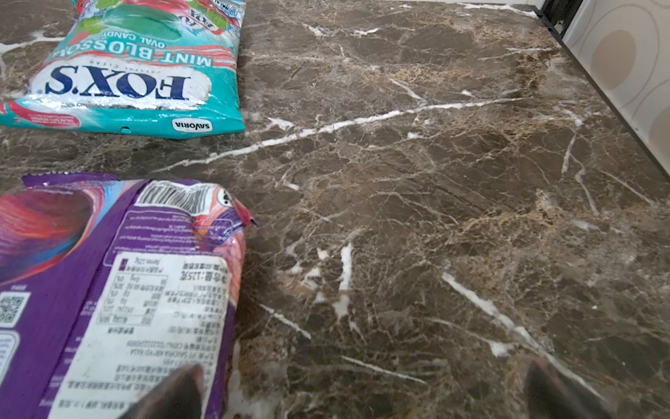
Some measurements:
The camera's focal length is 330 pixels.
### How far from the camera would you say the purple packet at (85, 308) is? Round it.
14 centimetres

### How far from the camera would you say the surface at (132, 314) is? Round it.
14 centimetres

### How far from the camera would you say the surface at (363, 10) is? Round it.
34 centimetres

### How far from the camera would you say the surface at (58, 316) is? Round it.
14 centimetres

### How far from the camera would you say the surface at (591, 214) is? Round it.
20 centimetres

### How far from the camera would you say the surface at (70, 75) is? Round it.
21 centimetres

